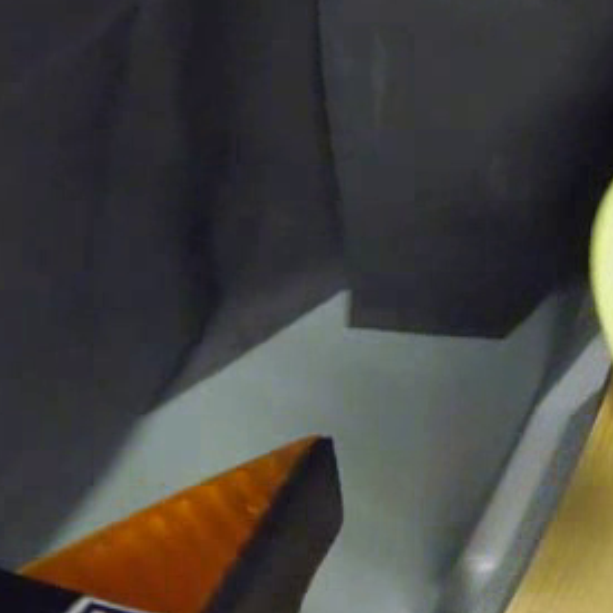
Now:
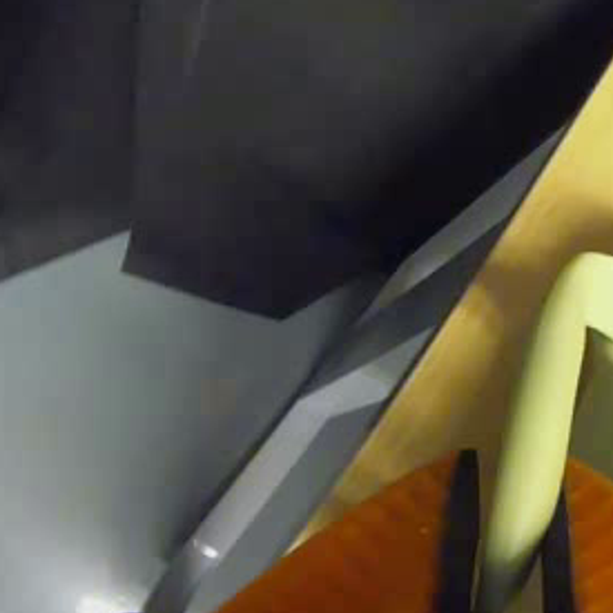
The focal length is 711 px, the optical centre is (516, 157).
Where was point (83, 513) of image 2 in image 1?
[360, 558]
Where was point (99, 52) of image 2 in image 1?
[292, 112]
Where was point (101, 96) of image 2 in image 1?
[301, 155]
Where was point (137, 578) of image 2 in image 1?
[416, 608]
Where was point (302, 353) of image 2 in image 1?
[532, 361]
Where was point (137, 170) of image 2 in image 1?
[345, 223]
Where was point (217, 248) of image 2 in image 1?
[433, 281]
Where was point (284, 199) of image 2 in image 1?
[489, 214]
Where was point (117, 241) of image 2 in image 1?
[338, 300]
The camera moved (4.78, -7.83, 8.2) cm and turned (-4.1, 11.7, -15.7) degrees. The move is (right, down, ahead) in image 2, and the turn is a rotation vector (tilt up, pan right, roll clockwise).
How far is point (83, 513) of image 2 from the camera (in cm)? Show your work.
In image 1: (360, 558)
Lens distortion: too large to triangulate
Depth by eye ≈ 76.0 cm
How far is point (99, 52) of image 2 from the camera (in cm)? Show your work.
In image 1: (292, 112)
Lens distortion: too large to triangulate
Depth by eye ≈ 62.0 cm
